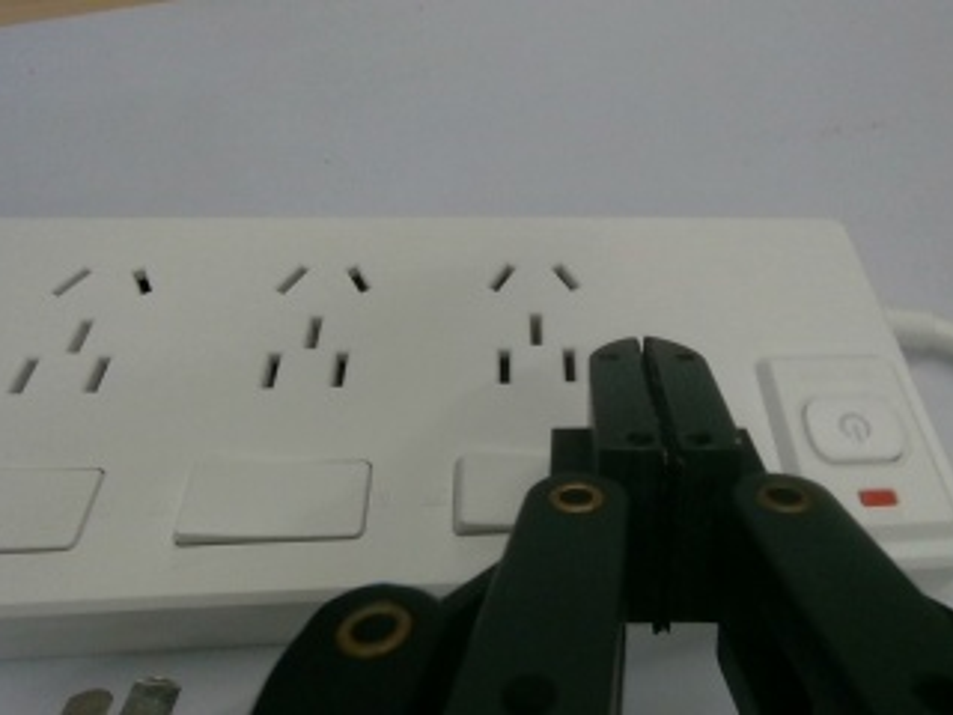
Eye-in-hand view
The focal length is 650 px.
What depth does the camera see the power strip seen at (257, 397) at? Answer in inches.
4.6 inches or so.
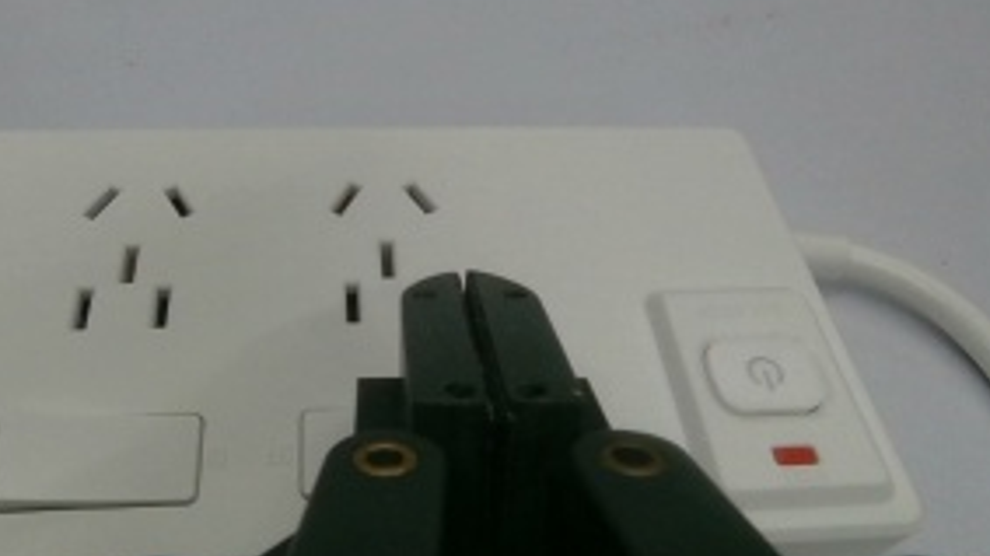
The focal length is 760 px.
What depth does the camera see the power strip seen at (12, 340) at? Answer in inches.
4.7 inches or so.
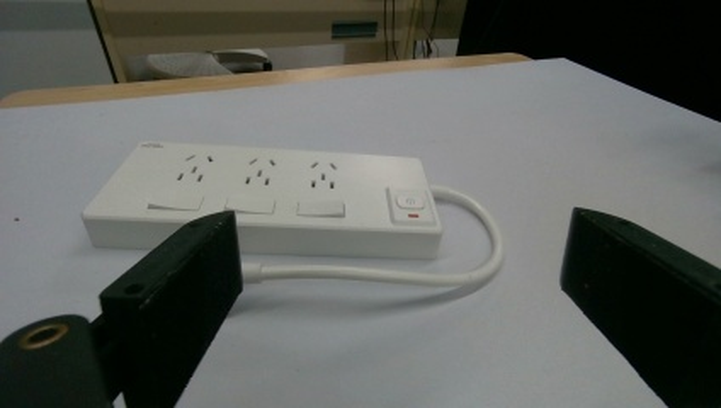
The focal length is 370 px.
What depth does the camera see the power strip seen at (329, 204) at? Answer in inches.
9.3 inches or so.
